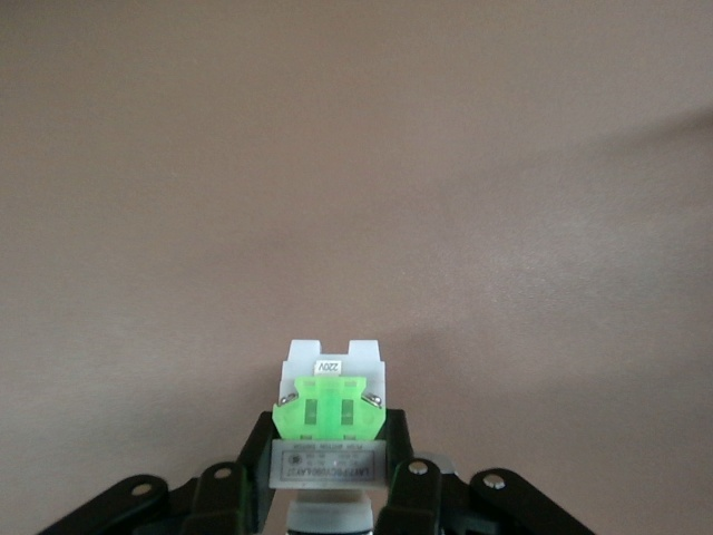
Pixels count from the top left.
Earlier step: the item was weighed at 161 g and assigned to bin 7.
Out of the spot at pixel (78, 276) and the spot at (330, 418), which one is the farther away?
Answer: the spot at pixel (78, 276)
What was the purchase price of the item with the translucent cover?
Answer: The photo cannot show this.
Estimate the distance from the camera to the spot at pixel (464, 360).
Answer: 21 centimetres
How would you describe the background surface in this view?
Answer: A plain, brownish-beige surface
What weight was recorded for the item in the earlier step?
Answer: 161 g
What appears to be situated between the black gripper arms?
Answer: A white and green device with a silver label
